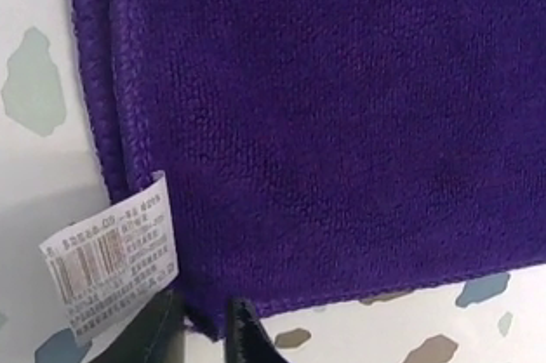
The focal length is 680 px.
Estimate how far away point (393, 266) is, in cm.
17.8
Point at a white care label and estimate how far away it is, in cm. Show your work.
Position in the image: (113, 259)
Endpoints: (61, 294), (173, 230)
Apparent size = sqrt((173 - 61)^2 + (294 - 230)^2) = 129 px
Physical size: about 2.7 cm
Depth = focal length * physical size / apparent size = 680 * 2.7 / 129 = 14.2 cm
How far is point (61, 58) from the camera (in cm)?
13.6
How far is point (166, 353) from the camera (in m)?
0.115
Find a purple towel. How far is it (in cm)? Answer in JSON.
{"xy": [423, 30], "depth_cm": 15.4}
